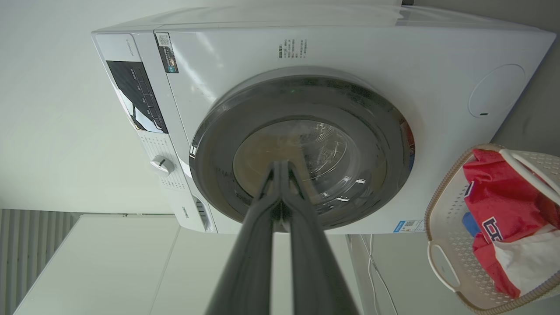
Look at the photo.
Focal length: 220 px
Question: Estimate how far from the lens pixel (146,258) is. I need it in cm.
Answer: 143.7 cm

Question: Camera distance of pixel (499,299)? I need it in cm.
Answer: 38.7 cm

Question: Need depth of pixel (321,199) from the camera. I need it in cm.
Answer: 62.0 cm

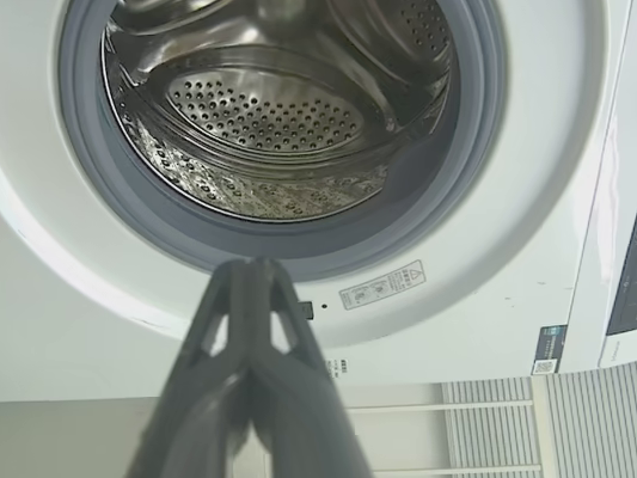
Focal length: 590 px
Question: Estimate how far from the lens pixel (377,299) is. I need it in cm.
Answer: 57.2 cm

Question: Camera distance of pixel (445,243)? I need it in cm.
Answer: 53.4 cm

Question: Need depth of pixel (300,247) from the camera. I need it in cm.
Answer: 55.8 cm

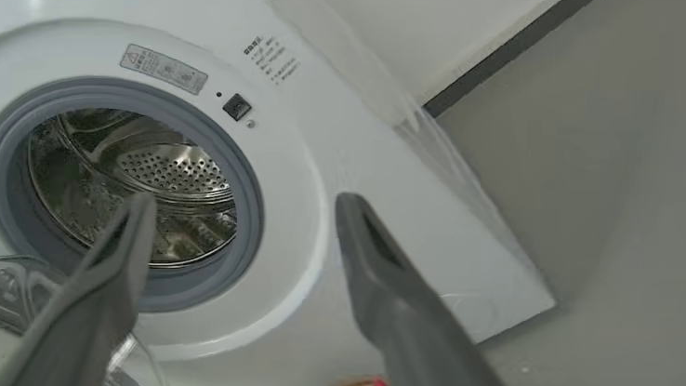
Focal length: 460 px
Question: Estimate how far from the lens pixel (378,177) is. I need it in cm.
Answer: 49.3 cm

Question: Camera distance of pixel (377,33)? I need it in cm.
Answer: 100.2 cm

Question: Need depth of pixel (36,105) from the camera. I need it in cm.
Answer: 42.1 cm

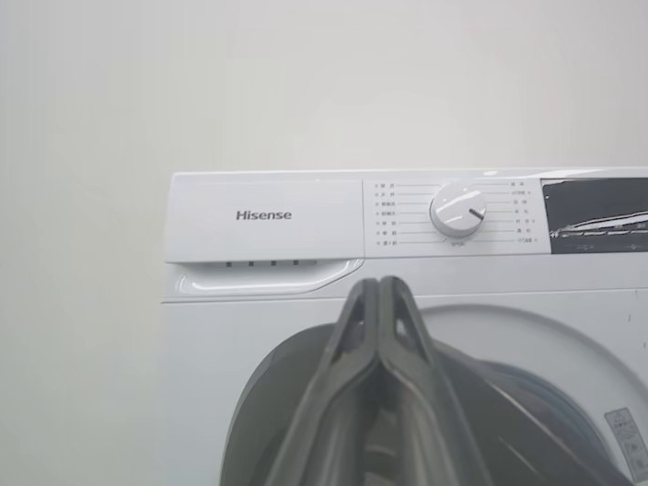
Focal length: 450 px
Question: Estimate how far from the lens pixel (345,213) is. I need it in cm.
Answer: 48.2 cm

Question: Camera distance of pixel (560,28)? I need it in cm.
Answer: 109.9 cm

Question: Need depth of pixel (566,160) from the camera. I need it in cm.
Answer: 106.0 cm

